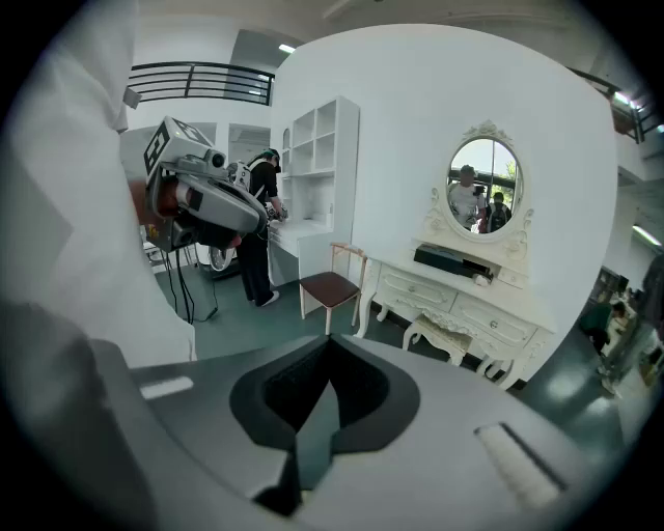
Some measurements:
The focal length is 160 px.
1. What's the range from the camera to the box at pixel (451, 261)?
27.7 in
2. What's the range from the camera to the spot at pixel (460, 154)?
27.9 in
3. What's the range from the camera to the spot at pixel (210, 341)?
45.1 in
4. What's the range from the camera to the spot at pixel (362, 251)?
49.3 in
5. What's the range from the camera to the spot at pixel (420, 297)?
29.6 in
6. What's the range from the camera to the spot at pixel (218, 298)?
66.9 in
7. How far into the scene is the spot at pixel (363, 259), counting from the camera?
45.0 in
